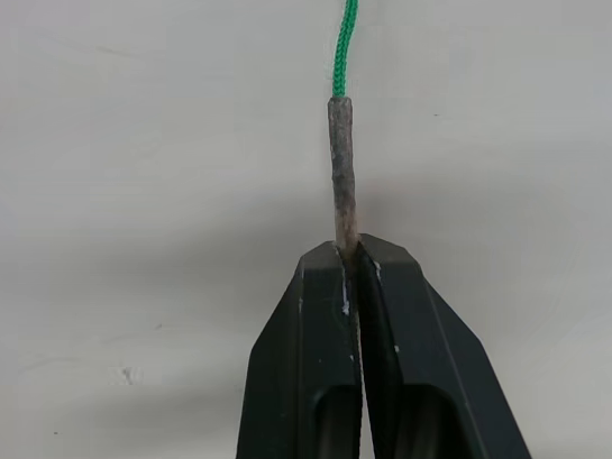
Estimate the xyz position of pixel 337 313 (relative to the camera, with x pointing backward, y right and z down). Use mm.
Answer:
(-67, 5, 13)

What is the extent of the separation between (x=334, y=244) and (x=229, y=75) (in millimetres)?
46

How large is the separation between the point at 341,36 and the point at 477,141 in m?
0.040

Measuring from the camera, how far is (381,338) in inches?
2.65

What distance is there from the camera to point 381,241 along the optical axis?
0.084 m

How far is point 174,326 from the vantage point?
0.113 metres

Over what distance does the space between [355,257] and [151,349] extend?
0.208 ft

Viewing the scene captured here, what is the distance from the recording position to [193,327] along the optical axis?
11.3 cm

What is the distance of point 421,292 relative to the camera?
0.071 m

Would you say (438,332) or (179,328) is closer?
(438,332)

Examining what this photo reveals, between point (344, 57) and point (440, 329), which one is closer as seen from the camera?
point (440, 329)

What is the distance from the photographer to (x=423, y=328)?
0.215 feet

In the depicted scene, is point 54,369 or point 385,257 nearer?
point 385,257

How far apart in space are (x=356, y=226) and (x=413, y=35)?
0.146 ft

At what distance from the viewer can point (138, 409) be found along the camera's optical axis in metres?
0.116

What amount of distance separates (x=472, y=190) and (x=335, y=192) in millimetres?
33

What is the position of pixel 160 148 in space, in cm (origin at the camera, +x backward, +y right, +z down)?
(-10.2, -3.4, -1.9)

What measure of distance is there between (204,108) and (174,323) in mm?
54

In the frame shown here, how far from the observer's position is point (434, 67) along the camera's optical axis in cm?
9.8

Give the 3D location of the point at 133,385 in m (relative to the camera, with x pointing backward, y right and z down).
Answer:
(-0.116, -0.046, 0.041)

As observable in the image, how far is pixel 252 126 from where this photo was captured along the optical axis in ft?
0.328
